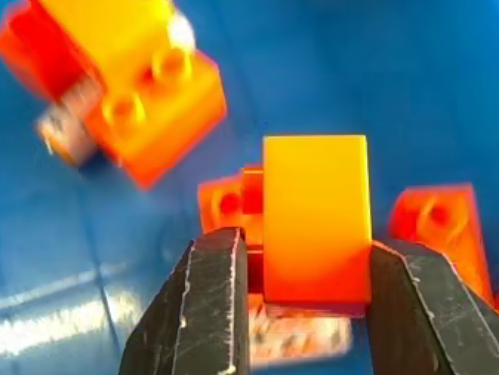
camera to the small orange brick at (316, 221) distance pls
The small orange brick at (316, 221) sits about 9.8 cm away.
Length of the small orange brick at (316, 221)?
I'd put the small orange brick at (316, 221) at 3.1 cm.
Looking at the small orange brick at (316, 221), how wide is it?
Something like 1.9 cm.
